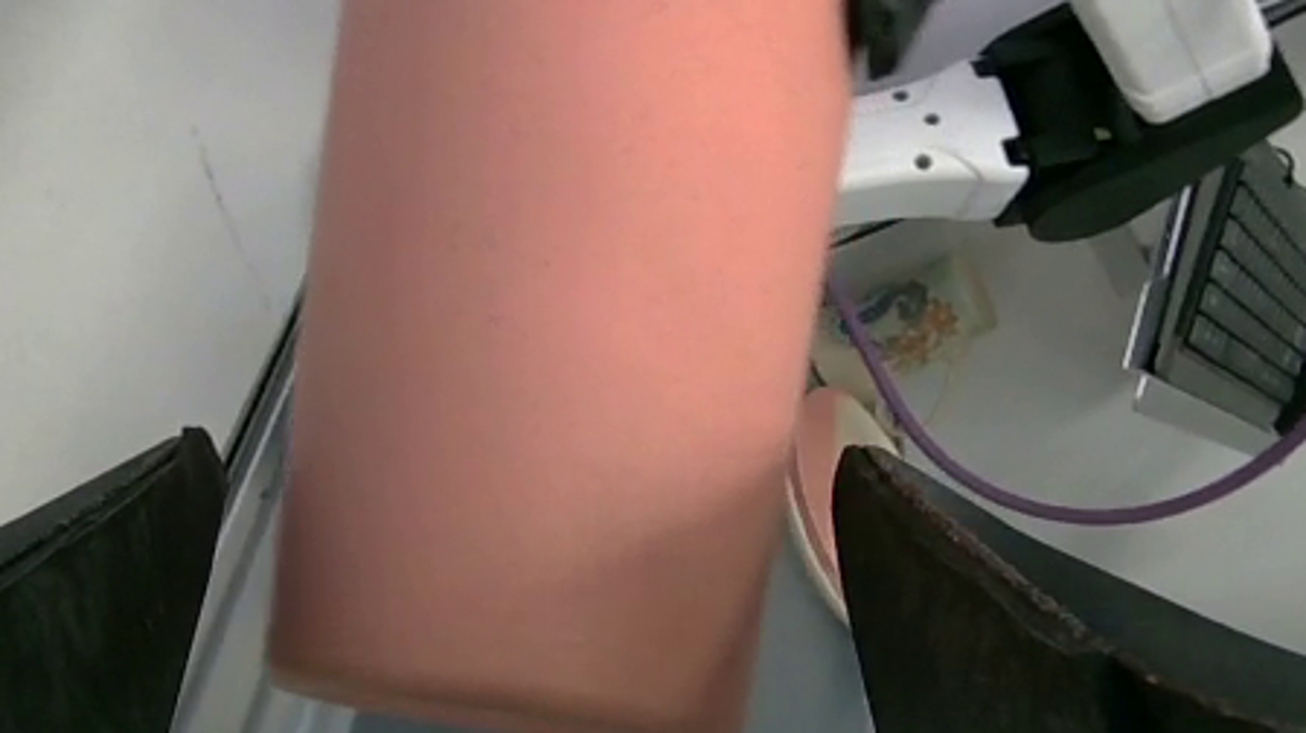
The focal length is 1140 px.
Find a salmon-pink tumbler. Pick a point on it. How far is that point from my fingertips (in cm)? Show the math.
Where the fingertips would meet: at (523, 463), depth ~ 14.9 cm
Salmon-pink tumbler: at (589, 109), depth ~ 13.3 cm
Ahead = object depth - fingertip depth = 13.3 - 14.9 = -1.6 cm
Right of the fingertips ~ 0.8 cm
Down from the fingertips ~ -4.3 cm
Total distance = sqrt(ahead**2 + right**2 + down**2) = sqrt((-1.6)**2 + 0.8**2 + (-4.3)**2) = 4.7 cm
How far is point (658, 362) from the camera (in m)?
0.130
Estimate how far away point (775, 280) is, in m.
0.140
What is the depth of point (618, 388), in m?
0.128
